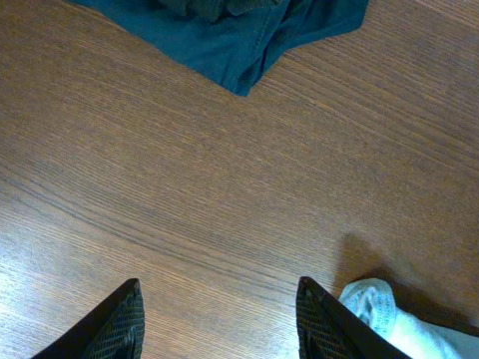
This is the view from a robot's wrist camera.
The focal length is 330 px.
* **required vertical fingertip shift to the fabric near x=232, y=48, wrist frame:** Up 56 millimetres.
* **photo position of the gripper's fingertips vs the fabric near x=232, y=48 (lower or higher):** Lower.
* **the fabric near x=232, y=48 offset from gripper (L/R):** Right 6 millimetres.
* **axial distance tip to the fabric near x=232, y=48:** 166 millimetres.
